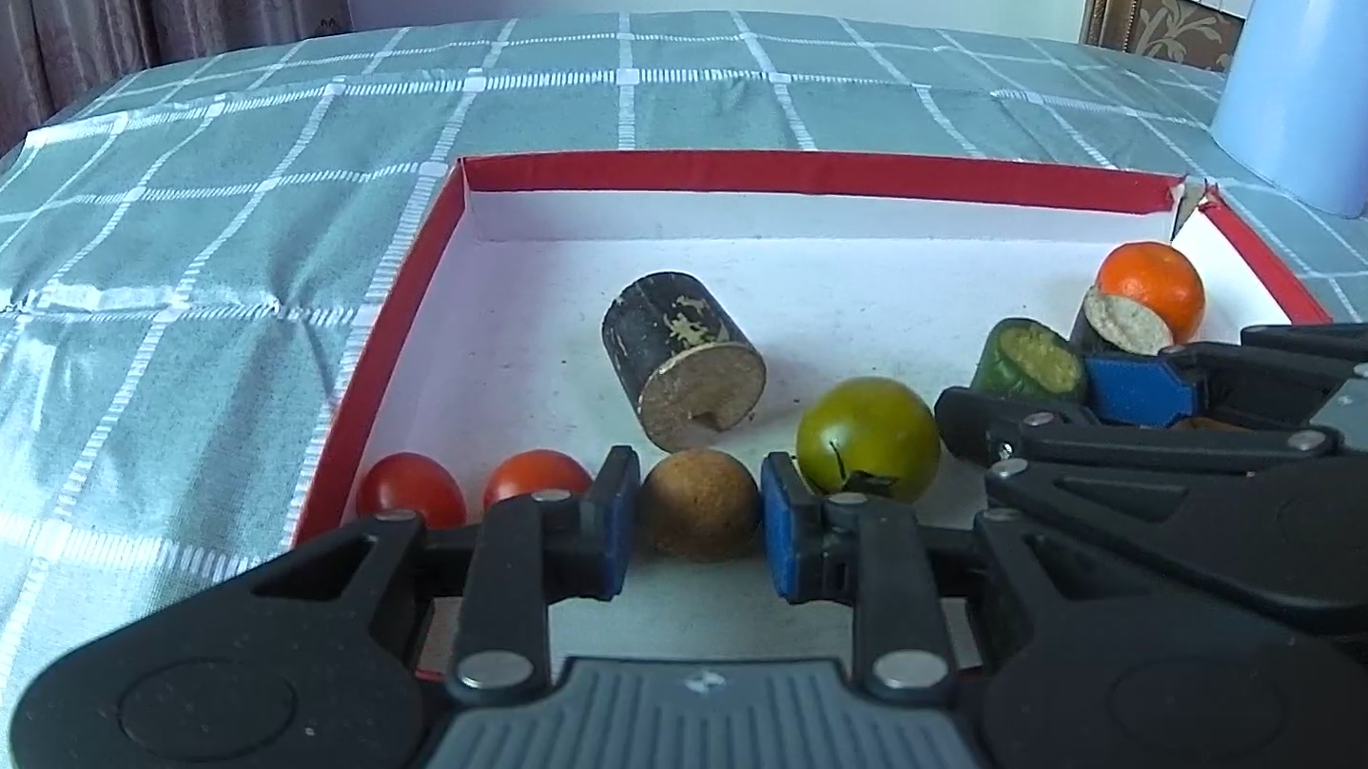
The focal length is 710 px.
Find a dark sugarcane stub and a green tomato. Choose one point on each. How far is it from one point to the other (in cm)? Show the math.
Dark sugarcane stub: at (689, 372), depth ≈ 16.7 cm
Green tomato: at (869, 437), depth ≈ 15.2 cm
Difference in the image plane ≈ 4.2 cm
Depth difference = 16.7 - 15.2 = 1.5 cm
Straight-line distance = √(difference in the image plane² + depth difference²) = √(4.2² + 1.5²) = 4.5 cm
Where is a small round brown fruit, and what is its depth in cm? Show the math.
Location: (700, 501)
Opposite edges: (699, 449), (699, 561)
Size in the image = 561 - 449 = 112 px
Actual size ≈ 2.3 cm
Depth = focal length × actual size / size in the image = 710 × 2.3 / 112 = 14.6 cm
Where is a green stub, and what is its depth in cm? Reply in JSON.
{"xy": [1027, 364], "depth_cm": 17.0}
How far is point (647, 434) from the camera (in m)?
0.17
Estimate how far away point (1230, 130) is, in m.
0.41
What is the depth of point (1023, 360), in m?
0.17
